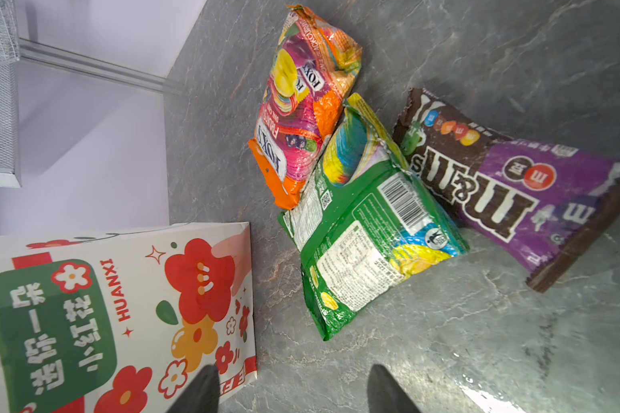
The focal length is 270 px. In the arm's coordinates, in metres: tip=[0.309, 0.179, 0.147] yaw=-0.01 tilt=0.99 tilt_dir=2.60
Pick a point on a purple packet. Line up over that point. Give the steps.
Purple packet: pixel (519, 182)
Going straight down, the gripper lands at: (451, 303)
Offset right in the picture ≈ 0.038 m
Offset up in the picture ≈ 0.067 m
Picture right, in the arm's axes = (cos(yaw), sin(yaw)) = (cos(-0.01), sin(-0.01)) = (1.000, -0.010)
Picture up, in the arm's axes = (-sin(yaw), cos(yaw)) = (0.010, 1.000)
Move = offset right · picture right + offset up · picture up = 0.038 · (1.000, -0.010) + 0.067 · (0.010, 1.000) = (0.039, 0.067) m
Goal = tip + move = (0.309, 0.179) + (0.039, 0.067) = (0.348, 0.246) m
Length of the move = √(0.039² + 0.067²) = 0.078 m
Lined up before the move (within 0.02 m)? 0.078 ≥ 0.02, so no
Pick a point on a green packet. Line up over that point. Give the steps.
Green packet: pixel (366, 219)
Going straight down, the gripper lands at: (451, 303)
Offset right in the picture ≈ -0.037 m
Offset up in the picture ≈ 0.052 m
Picture right, in the arm's axes = (cos(yaw), sin(yaw)) = (cos(-0.01), sin(-0.01)) = (1.000, -0.010)
Picture up, in the arm's axes = (-sin(yaw), cos(yaw)) = (0.010, 1.000)
Move = offset right · picture right + offset up · picture up = -0.037 · (1.000, -0.010) + 0.052 · (0.010, 1.000) = (-0.036, 0.052) m
Goal = tip + move = (0.309, 0.179) + (-0.036, 0.052) = (0.273, 0.231) m
Length of the move = √((-0.036)² + 0.052²) = 0.063 m
Lined up before the move (within 0.02 m)? 0.063 ≥ 0.02, so no
